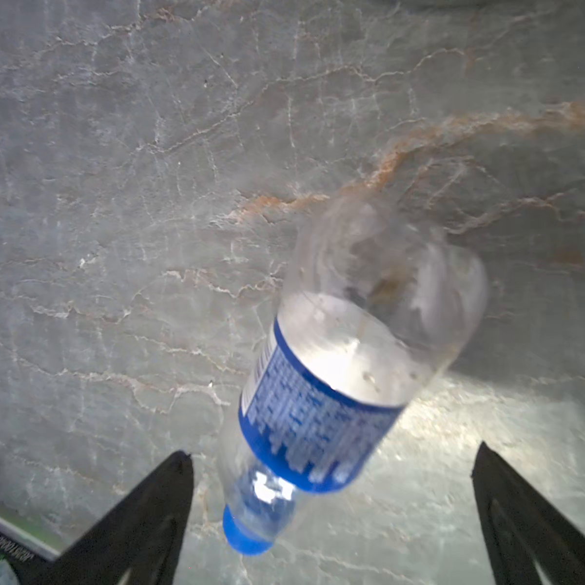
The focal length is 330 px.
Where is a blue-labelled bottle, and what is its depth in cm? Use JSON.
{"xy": [364, 374], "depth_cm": 10.1}
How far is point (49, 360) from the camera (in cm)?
22.4
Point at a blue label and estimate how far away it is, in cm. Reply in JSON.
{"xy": [313, 433], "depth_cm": 10.6}
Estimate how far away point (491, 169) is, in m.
0.14
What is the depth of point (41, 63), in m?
0.20
